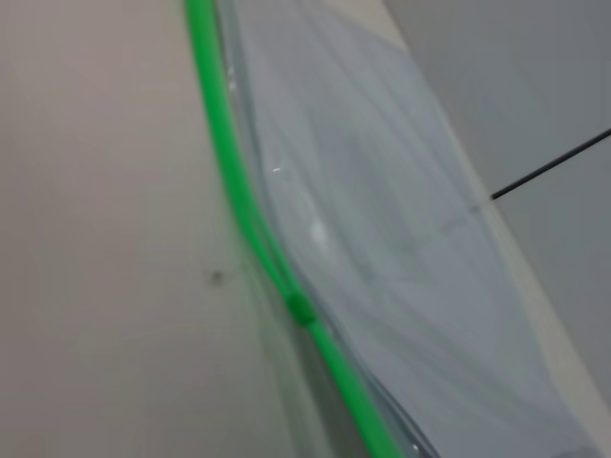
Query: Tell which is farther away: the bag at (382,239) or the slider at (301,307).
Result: the bag
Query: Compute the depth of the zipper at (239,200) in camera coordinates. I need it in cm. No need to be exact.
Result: ~23 centimetres
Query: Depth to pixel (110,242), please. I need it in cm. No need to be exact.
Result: ~18 centimetres
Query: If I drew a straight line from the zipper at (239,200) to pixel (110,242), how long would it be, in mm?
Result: ~64 millimetres
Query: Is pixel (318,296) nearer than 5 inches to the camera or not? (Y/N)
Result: N
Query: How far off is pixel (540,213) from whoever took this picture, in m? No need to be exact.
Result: ~0.44 metres
